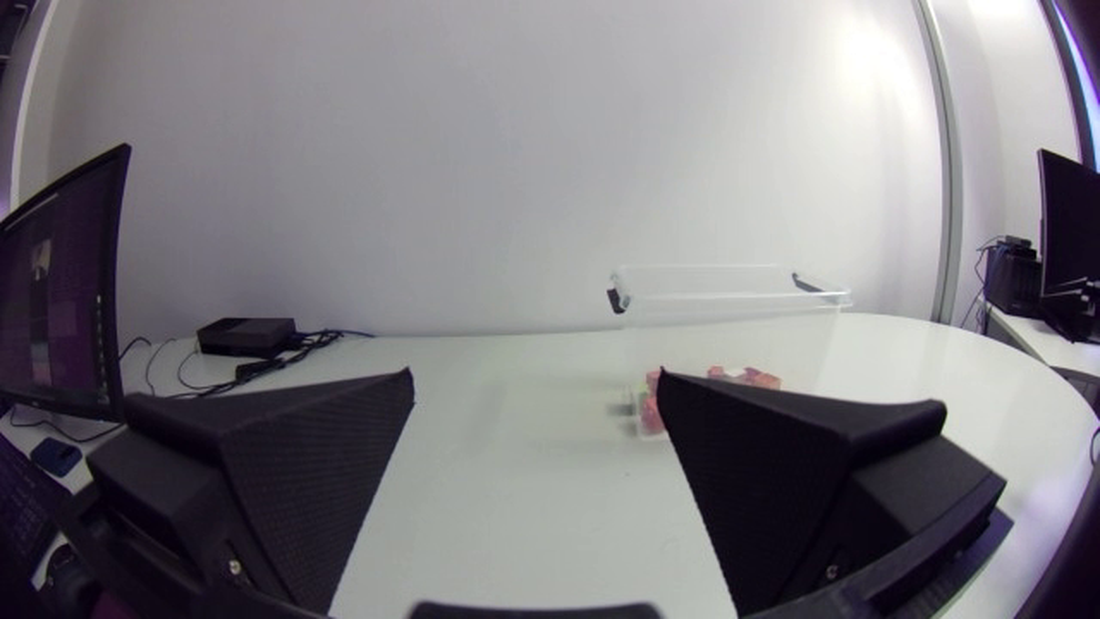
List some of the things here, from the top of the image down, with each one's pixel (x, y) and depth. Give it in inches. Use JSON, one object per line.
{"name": "clear plastic bin", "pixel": [767, 325], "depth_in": 13.9}
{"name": "black box", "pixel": [251, 337], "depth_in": 25.4}
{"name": "pink object", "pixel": [755, 377], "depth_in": 14.9}
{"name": "pink object", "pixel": [652, 420], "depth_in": 16.2}

